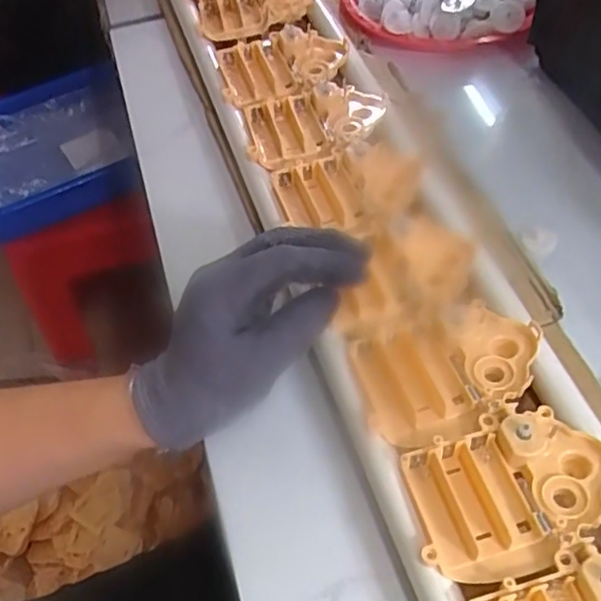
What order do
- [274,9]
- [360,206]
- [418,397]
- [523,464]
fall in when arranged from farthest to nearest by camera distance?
[274,9], [360,206], [418,397], [523,464]

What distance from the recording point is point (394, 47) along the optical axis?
0.57 m

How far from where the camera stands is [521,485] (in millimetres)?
302

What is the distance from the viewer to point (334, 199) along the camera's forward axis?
1.420 feet

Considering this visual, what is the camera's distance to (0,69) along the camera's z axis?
103.2cm

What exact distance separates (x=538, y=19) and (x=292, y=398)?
1.368 feet

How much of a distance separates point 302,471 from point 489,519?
0.320ft

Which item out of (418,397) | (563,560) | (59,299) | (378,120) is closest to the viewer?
(563,560)

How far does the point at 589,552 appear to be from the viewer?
0.908 ft

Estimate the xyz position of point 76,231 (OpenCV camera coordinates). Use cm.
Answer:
(-30.3, -9.2, 87.9)

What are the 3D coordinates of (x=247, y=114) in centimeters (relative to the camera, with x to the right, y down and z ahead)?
(-4.0, -13.9, 49.5)

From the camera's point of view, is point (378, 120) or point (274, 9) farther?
point (274, 9)

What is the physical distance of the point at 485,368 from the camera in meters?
0.35

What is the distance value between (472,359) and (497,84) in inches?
12.04

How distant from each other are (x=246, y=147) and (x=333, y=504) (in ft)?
0.84

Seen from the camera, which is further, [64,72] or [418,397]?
[64,72]

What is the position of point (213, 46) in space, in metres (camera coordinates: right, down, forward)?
(-0.071, -0.205, 0.540)

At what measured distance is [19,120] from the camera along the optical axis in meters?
0.98

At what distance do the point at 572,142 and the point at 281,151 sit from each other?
22.1 centimetres

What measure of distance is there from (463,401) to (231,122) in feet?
0.91

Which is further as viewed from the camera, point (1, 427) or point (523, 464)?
point (1, 427)

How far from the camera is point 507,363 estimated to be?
348 mm

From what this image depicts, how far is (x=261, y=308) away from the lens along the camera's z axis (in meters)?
0.32
